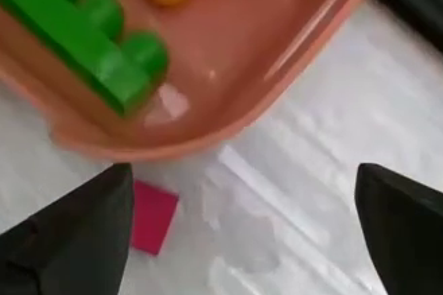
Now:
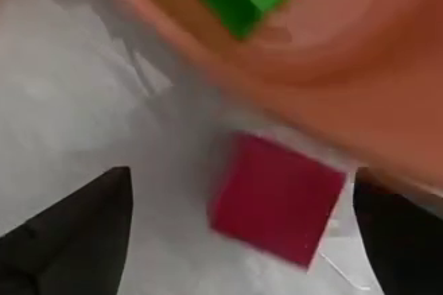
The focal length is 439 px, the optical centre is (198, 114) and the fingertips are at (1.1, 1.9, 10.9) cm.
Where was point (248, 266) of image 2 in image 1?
[150, 265]
